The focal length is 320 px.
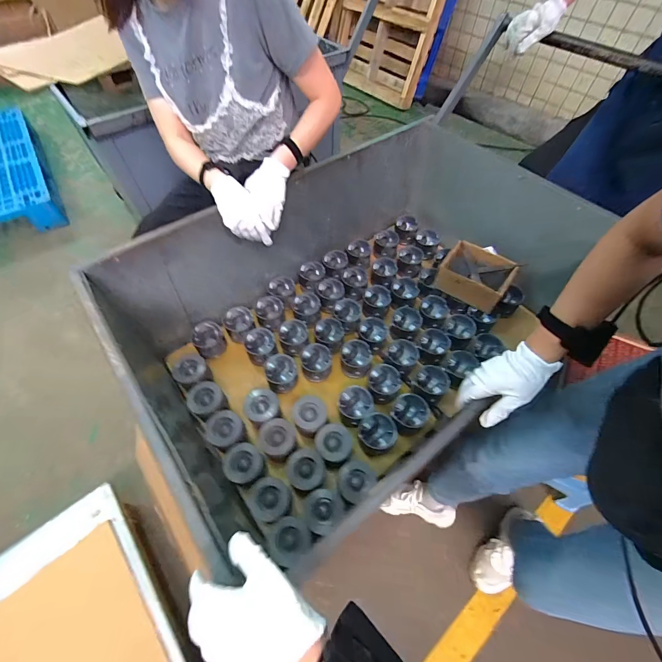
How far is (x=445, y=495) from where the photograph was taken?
860 mm

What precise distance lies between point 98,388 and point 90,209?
1171 mm

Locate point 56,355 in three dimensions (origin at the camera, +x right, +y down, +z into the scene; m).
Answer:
(-1.022, 0.090, 1.205)

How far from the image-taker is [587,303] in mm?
424

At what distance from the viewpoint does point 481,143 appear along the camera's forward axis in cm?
214.2

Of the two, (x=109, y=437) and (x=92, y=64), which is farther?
(x=92, y=64)

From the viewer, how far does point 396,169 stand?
3.719 ft

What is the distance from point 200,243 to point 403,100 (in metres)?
2.289

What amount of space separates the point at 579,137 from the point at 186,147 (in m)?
1.109

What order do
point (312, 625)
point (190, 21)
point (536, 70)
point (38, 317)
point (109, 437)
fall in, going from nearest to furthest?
point (312, 625), point (190, 21), point (109, 437), point (38, 317), point (536, 70)

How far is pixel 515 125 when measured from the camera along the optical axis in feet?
7.213

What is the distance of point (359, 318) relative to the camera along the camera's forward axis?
1001 millimetres

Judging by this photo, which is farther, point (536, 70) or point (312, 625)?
point (536, 70)

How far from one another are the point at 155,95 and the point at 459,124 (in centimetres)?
210.7

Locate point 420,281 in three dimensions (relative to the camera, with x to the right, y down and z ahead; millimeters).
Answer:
(298, -166, 1081)

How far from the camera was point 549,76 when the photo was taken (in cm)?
207.0

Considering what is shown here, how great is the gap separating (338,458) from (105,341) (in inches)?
21.41

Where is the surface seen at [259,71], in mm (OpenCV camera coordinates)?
(-162, -583, 728)

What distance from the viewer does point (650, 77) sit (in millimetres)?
793

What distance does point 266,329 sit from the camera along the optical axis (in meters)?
0.979

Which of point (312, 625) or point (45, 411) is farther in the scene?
point (45, 411)

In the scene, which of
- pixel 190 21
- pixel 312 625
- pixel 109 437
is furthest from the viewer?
pixel 109 437

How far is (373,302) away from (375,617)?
911 mm
